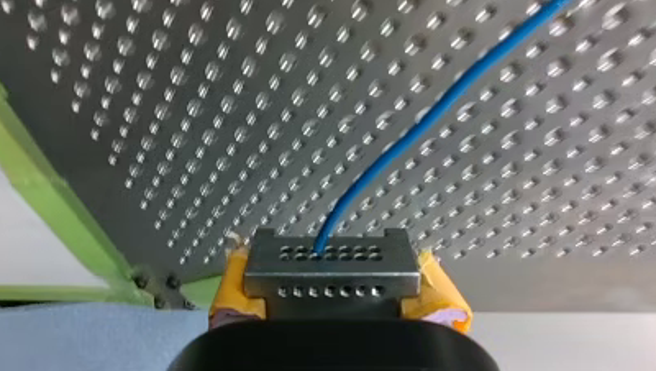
est. distance the surface at x=478, y=28 to the perforated bench near x=177, y=110: 0.16 metres
more remote of the surface at x=478, y=28 and the perforated bench near x=177, y=110: The perforated bench near x=177, y=110
3D dist the surface at x=277, y=138 to the surface at x=27, y=168: 0.18 metres
farther object (the surface at x=650, y=99 | the surface at x=277, y=138): The surface at x=277, y=138
the surface at x=27, y=168 observed depth: 0.32 metres
distance from camera to the surface at x=374, y=258: 0.12 metres
viewer distance to the surface at x=404, y=102: 0.25 metres
the surface at x=651, y=245 observed depth: 0.29 metres
